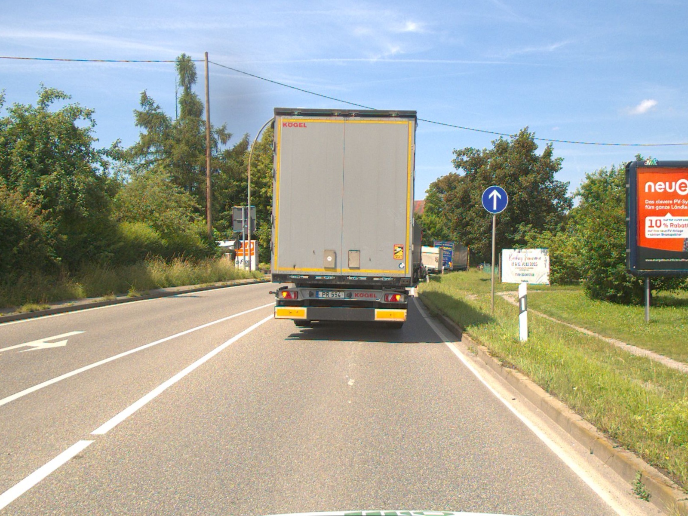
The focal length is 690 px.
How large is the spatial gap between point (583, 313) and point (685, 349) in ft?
22.6

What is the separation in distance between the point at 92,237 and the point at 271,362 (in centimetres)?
1593

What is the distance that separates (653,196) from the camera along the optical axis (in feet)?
58.3

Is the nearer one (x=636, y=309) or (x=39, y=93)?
(x=636, y=309)

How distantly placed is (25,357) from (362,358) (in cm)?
484

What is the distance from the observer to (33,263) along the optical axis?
19603 mm

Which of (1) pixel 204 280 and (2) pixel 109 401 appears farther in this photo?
(1) pixel 204 280

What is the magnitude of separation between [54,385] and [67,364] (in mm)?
1400

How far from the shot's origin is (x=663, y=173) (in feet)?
58.2

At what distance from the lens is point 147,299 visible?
22404mm

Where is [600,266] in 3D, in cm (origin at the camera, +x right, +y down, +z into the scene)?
(901, 27, 2415)

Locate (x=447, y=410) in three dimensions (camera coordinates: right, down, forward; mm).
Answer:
(1040, 1456, 6958)

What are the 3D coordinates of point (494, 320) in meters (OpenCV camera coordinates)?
(2.94, 1.17, 13.51)

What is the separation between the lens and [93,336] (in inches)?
495

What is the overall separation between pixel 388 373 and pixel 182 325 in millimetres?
6862

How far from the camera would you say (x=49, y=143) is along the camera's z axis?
22390 millimetres

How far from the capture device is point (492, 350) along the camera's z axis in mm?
10200

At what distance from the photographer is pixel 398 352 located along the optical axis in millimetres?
11388

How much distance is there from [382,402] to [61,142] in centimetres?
1929

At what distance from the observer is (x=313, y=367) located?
9.48m

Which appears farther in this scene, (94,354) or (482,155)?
(482,155)

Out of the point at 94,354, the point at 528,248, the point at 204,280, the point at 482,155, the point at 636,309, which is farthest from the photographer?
the point at 482,155

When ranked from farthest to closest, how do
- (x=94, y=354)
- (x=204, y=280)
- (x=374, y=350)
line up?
(x=204, y=280) → (x=374, y=350) → (x=94, y=354)
